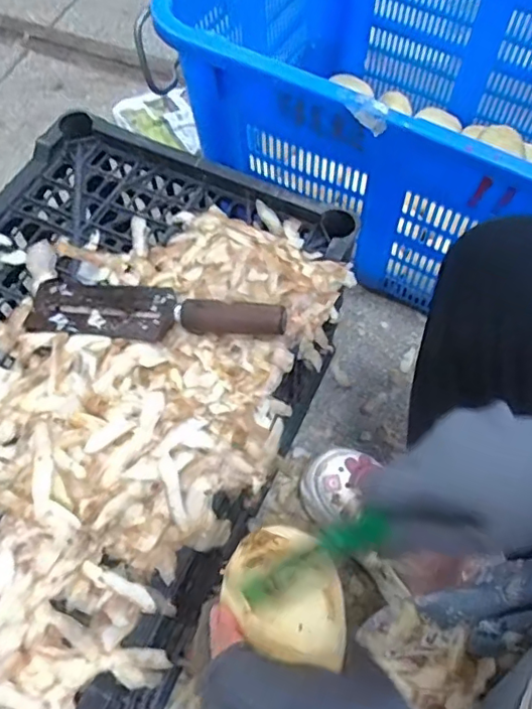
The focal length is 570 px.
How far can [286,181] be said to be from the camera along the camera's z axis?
2.536 feet

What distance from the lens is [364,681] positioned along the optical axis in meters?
0.26

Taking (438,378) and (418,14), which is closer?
(438,378)

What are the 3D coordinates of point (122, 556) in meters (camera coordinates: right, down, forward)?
(-0.113, 0.163, 0.465)

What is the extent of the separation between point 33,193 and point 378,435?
523 mm

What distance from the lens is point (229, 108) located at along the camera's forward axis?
72.6cm

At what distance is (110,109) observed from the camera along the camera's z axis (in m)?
1.07

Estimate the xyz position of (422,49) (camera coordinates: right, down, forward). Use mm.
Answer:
(260, -499, 927)

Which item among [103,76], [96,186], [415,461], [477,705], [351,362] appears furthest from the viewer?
[103,76]

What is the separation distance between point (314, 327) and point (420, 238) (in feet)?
0.87

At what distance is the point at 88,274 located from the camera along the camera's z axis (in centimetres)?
59.6

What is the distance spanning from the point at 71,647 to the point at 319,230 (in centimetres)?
44.5

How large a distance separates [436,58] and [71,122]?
0.60m

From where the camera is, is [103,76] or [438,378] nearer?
[438,378]

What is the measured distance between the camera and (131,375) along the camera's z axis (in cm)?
51.5

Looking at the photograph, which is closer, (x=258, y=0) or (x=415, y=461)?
(x=415, y=461)

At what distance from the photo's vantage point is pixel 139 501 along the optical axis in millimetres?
473

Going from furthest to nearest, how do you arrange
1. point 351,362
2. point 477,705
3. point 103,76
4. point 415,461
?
1. point 103,76
2. point 351,362
3. point 477,705
4. point 415,461

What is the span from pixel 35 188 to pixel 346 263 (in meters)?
0.35

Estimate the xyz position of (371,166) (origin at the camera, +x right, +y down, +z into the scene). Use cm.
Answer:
(12.7, -22.2, 67.3)

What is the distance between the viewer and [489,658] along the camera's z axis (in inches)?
16.62

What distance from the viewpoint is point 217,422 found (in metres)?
0.49

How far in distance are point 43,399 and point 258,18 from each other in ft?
2.33
